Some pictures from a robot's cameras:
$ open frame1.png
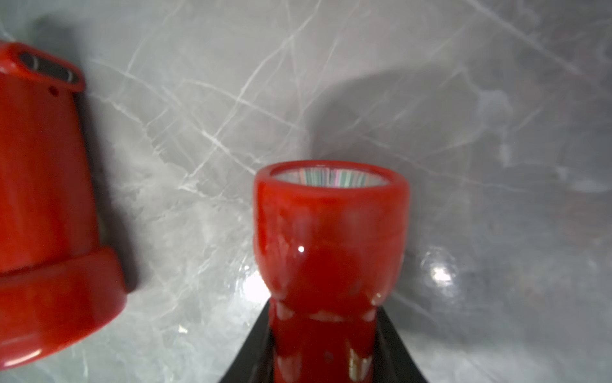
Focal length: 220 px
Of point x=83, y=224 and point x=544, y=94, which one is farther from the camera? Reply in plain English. Between point x=544, y=94 and point x=83, y=224, the more distant from the lens is point x=83, y=224.
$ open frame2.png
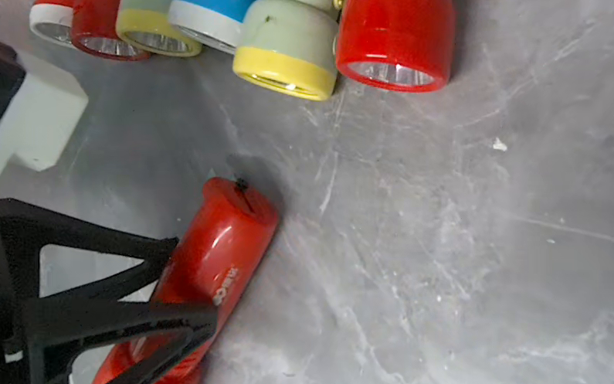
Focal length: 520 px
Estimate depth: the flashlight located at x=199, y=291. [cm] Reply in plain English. Relative to the camera, the flashlight located at x=199, y=291 sits at a depth of 26.1 centimeters.
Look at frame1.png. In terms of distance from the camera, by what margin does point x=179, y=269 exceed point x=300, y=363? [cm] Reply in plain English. The front-to-back separation from point x=300, y=363 back to point x=179, y=269 is 5.5 centimeters.
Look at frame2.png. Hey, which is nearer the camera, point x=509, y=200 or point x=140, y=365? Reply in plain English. Comparing how far point x=509, y=200 and point x=140, y=365 are from the camera, the nearer is point x=509, y=200.
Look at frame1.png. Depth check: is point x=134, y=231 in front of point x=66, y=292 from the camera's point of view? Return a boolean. False
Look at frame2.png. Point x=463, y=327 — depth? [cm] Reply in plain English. The photo places point x=463, y=327 at a depth of 19.6 centimeters.
